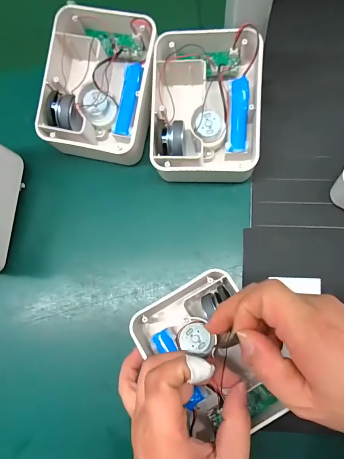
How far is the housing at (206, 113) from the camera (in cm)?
29.9
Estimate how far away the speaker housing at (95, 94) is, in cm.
31.1
